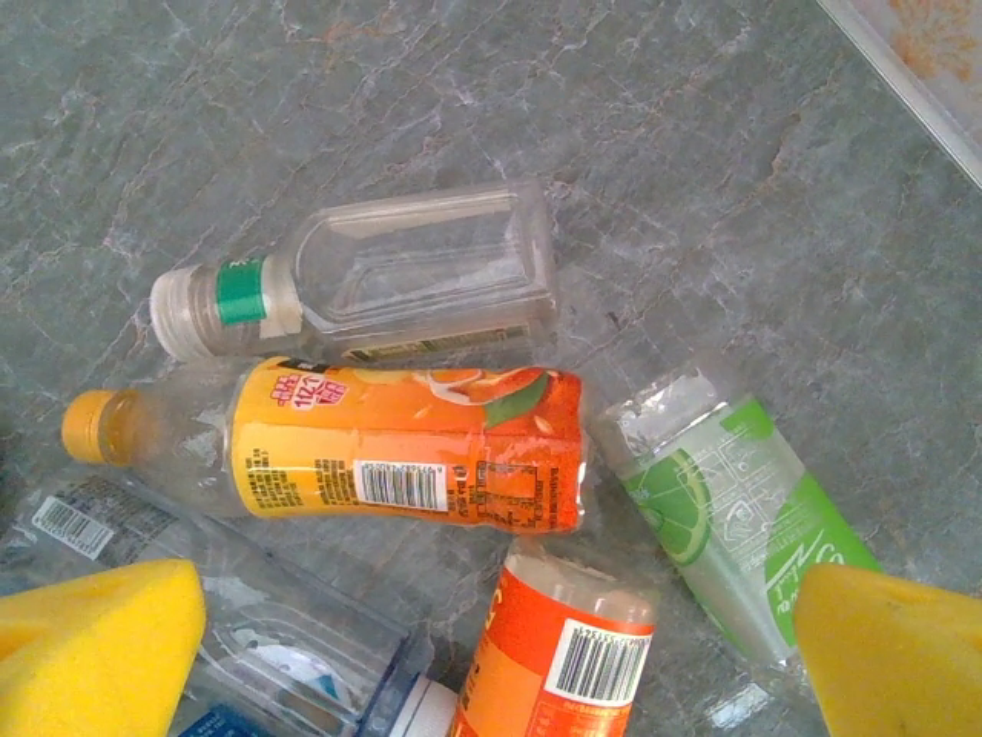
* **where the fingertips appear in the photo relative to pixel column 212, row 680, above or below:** above
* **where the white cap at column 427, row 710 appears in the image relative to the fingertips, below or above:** below
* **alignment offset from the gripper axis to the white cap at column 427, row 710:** 2.6 cm left, 13.4 cm down
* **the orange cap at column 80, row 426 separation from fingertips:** 21.4 cm
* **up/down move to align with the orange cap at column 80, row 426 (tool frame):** 5.1 cm down
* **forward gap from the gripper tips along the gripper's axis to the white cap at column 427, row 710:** 7.0 cm
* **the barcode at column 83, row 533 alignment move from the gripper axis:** 15.3 cm left, 7.9 cm down
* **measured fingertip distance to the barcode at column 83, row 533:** 19.9 cm
